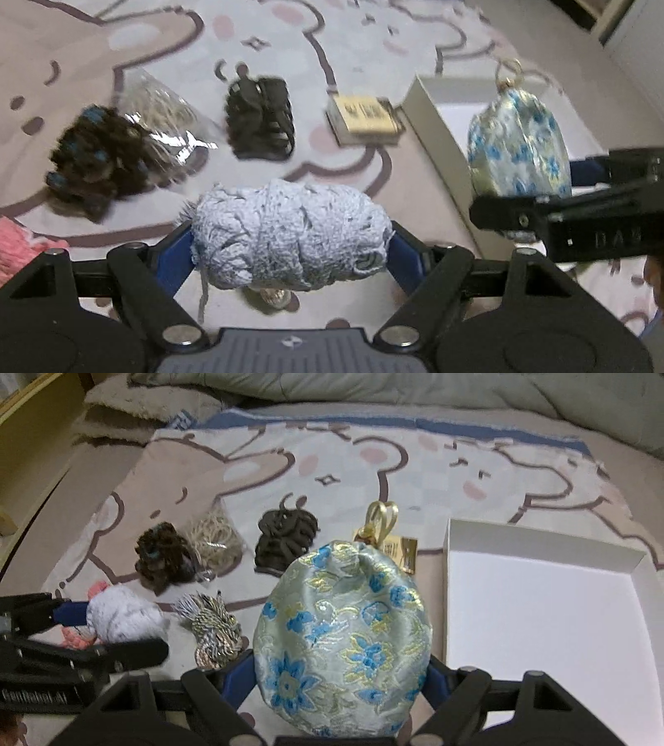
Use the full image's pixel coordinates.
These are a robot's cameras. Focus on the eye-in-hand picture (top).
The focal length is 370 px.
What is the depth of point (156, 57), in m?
0.398
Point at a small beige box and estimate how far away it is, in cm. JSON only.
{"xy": [363, 120], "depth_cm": 37.4}
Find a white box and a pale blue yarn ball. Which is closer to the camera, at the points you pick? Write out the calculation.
White box: pixel (435, 122), depth: about 38.2 cm
Pale blue yarn ball: pixel (286, 225), depth: about 12.3 cm
Comparison: 12.3 < 38.2
Closer: pale blue yarn ball
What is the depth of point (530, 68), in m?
0.594
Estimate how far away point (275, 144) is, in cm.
34.4
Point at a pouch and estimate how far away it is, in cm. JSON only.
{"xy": [519, 147], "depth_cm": 18.3}
